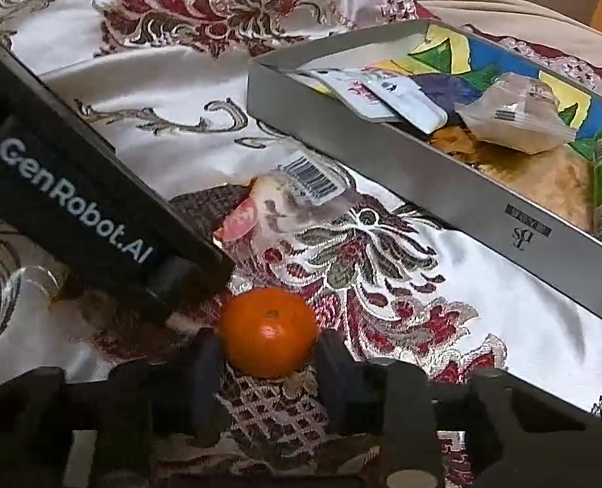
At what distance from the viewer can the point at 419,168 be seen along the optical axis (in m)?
0.235

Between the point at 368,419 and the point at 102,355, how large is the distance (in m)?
0.097

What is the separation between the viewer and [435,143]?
0.248 metres

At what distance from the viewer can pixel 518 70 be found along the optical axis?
39.8 cm

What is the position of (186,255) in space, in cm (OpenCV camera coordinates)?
(-2.4, 0.3, 10.1)

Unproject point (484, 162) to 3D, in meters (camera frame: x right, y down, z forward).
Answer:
(0.099, -0.043, 0.249)

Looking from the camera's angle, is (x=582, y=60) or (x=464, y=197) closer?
(x=464, y=197)

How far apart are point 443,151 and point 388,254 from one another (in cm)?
5.8

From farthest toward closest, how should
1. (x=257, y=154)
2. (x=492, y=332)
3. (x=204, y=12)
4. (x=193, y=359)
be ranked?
(x=204, y=12)
(x=257, y=154)
(x=492, y=332)
(x=193, y=359)

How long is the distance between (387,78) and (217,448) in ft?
0.697

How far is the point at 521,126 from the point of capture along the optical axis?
21.6 centimetres

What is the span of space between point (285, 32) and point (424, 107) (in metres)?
0.189

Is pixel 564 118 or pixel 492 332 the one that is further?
pixel 564 118

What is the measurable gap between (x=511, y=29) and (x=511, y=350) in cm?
41.1

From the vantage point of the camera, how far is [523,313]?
196mm

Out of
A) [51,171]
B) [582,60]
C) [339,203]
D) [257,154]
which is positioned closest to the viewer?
[51,171]

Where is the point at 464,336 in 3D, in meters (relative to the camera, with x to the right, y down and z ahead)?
(0.065, 0.037, 0.187)

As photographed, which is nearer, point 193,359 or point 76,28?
point 193,359

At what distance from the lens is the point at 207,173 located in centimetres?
21.6

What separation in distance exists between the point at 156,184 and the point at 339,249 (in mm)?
82

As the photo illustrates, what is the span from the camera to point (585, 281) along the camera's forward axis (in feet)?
0.652

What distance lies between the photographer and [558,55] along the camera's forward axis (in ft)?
1.428

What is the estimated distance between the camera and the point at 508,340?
187 millimetres
